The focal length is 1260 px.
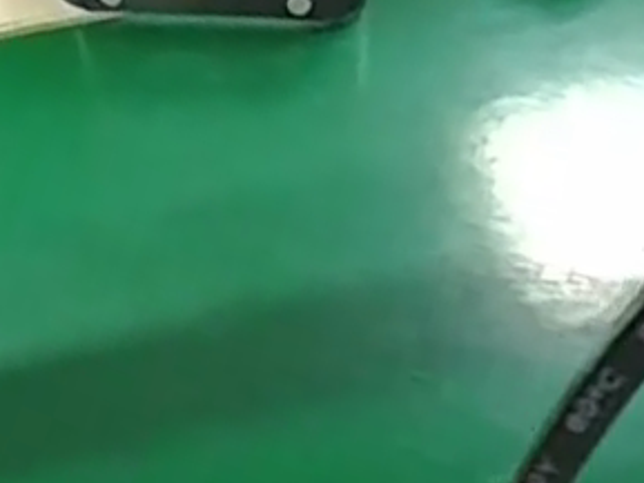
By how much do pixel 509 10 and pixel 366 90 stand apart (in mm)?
92

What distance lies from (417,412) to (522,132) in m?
0.15

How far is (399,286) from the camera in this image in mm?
496

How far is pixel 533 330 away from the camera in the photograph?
1.574ft

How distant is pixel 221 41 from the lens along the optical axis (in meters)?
0.60

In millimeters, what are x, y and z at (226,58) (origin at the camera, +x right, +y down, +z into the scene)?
(-46, -87, 597)

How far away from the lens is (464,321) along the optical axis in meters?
0.48

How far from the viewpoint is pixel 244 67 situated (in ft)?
1.95

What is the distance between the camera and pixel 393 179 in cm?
53.7

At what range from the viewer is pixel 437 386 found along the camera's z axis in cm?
46.6

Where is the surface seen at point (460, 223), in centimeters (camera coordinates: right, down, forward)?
(5.6, -0.7, 51.6)

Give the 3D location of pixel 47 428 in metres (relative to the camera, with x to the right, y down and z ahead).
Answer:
(-0.098, 0.067, 0.448)

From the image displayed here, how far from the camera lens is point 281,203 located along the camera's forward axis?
53.1 cm

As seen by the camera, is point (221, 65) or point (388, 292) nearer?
point (388, 292)

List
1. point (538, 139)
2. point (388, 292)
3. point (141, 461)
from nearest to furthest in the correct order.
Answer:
point (141, 461)
point (388, 292)
point (538, 139)

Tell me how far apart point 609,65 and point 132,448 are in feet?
0.96

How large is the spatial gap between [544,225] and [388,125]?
8.7 centimetres

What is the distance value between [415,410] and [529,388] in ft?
0.14

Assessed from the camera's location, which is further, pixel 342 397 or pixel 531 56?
pixel 531 56

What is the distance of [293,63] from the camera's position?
594 millimetres

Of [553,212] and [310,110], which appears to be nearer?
[553,212]

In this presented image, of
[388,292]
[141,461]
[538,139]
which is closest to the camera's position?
[141,461]

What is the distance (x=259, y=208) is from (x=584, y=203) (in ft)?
0.43
